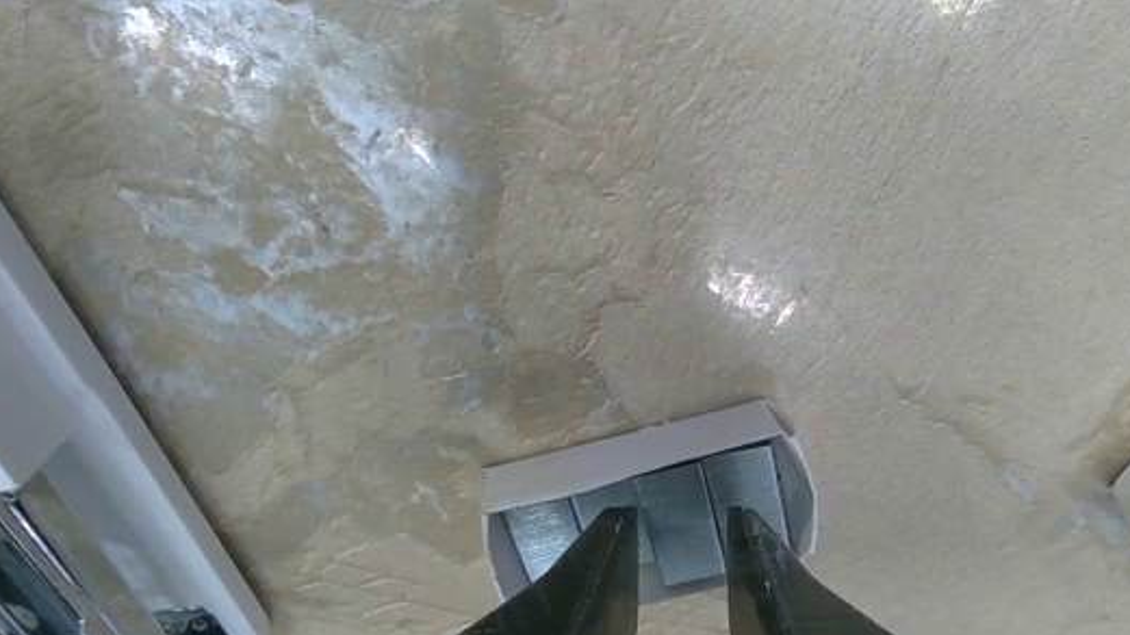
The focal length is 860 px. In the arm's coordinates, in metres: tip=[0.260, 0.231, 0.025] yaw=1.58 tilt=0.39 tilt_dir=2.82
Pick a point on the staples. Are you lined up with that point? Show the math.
Staples: pixel (682, 525)
Going straight down, the gripper lands at: (679, 515)
Error right in the image ≈ 0.001 m
Error up in the image ≈ -0.002 m
Image right, in the arm's axes = (cos(yaw), sin(yaw)) = (cos(1.58), sin(1.58)) = (-0.009, 1.000)
Image up, in the arm's axes = (-sin(yaw), cos(yaw)) = (-1.000, -0.009)
Move = error right × image right + error up × image up = 0.001 × (-0.009, 1.000) + (-0.002) × (-1.000, -0.009) = (0.002, 0.001) m
New position = tip + move = (0.260, 0.231) + (0.002, 0.001) = (0.262, 0.232) m
Length of the move = √(0.002² + 0.001²) = 0.002 m
Lined up (within 0.02 m)? 0.002 < 0.02, so yes
